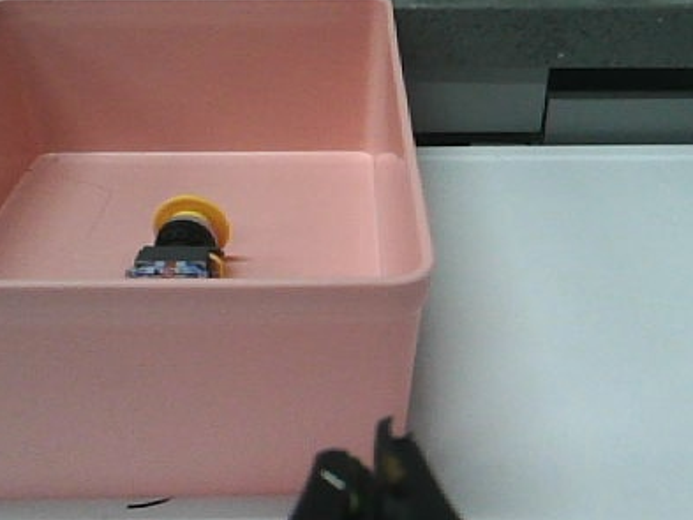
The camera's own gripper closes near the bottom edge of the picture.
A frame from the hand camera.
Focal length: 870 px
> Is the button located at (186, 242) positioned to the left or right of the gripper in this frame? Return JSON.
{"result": "left"}
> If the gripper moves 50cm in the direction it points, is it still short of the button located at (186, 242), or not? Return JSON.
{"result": false}
